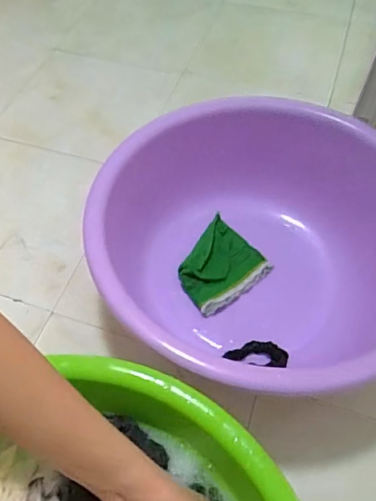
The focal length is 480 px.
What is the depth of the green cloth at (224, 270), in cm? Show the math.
Edges: (188, 297), (245, 240)
Real size ≈ 12.0 cm
Apparent size = √((245 − 188)² + (297 − 240)²) = 81 px
Distance = focal length × real size ÷ apparent size = 480 × 12.0 ÷ 81 = 71.1 cm
